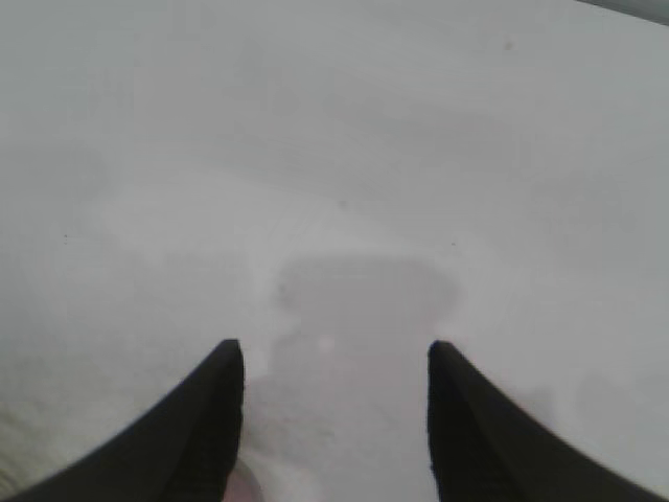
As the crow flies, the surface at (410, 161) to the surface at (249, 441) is 6.9 inches.
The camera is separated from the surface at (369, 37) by 13.2 inches.
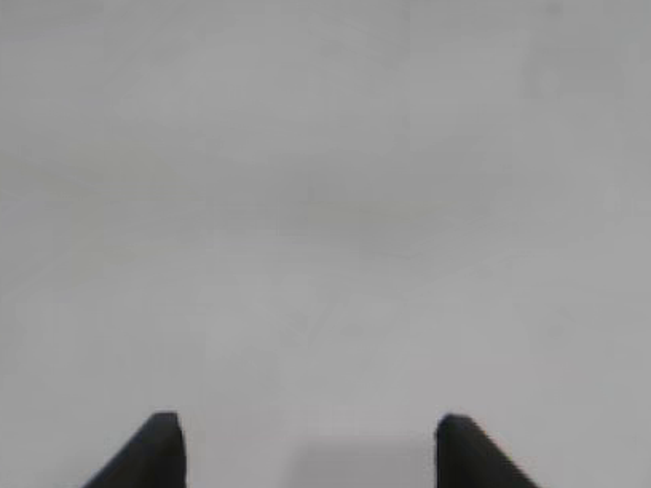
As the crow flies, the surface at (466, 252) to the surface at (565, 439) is 3.2 inches.
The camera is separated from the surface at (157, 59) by 14.8 inches.
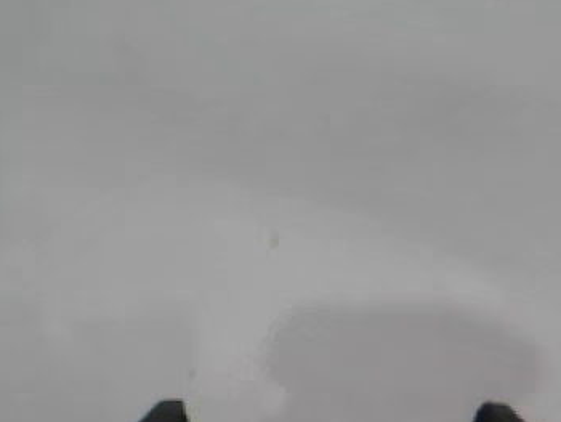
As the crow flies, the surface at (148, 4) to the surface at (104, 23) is 0.8 inches.
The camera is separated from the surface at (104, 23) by 14.1 inches.
